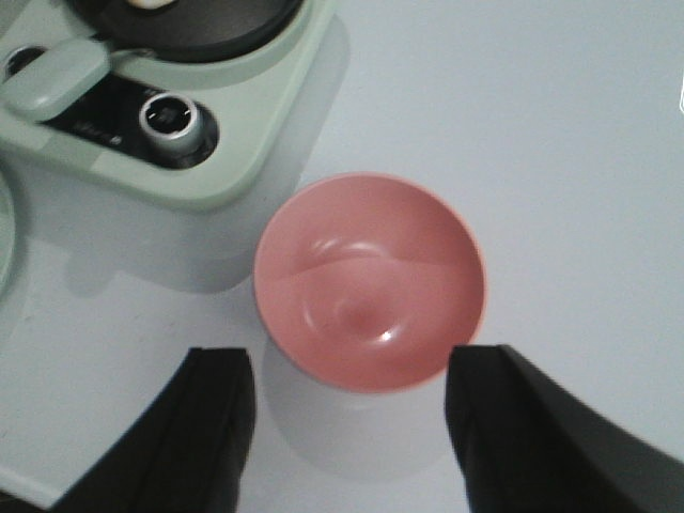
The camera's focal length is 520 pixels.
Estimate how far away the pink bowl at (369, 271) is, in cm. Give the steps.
Real size ≈ 13.1 cm
Edge pixels: (291, 359), (445, 205)
Size in the image = sqrt((445 - 291)^2 + (359 - 205)^2) = 218 px
Distance = focal length * real size / size in the image = 520 * 13.1 / 218 = 31.2 cm
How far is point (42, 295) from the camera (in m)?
0.340
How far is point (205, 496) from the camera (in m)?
0.075
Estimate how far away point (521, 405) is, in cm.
9.3
